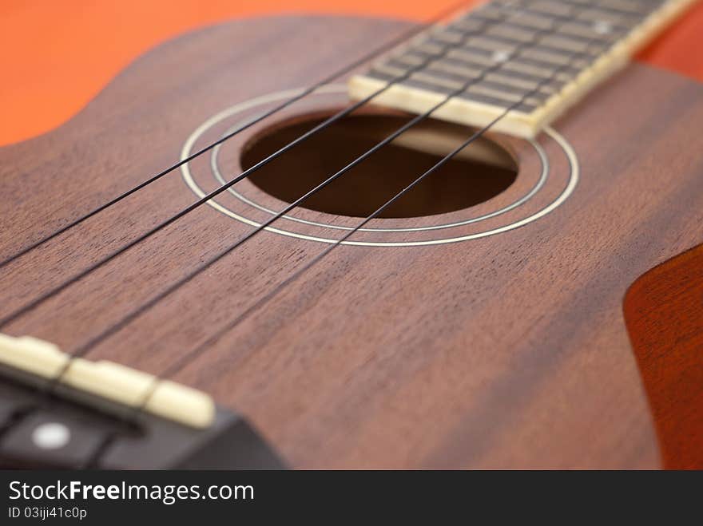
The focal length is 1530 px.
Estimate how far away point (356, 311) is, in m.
0.220
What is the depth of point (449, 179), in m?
0.299
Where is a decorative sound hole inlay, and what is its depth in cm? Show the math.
Position in the image: (379, 231)
Edges: (184, 168), (564, 199)
Size in pixels = sqrt((564 - 184)**2 + (199 - 168)**2) = 381 px
True size ~ 6.2 cm
Depth = focal length * true size / size in pixels = 1530 * 6.2 / 381 = 24.9 cm
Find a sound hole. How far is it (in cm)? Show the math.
Position in the image: (380, 167)
Edges: (241, 160), (514, 172)
Size in pixels = sqrt((514 - 241)**2 + (172 - 160)**2) = 273 px
True size ~ 5.3 cm
Depth = focal length * true size / size in pixels = 1530 * 5.3 / 273 = 29.7 cm
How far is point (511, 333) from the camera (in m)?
0.217
